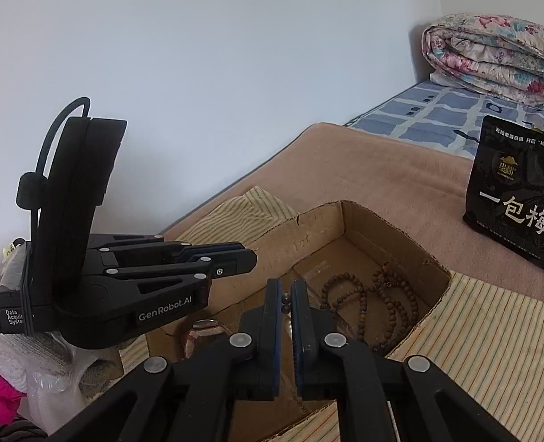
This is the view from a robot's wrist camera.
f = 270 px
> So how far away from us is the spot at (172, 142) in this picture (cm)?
43.1cm
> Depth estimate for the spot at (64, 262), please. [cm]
9.3cm
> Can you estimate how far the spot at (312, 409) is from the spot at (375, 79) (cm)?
84.1cm
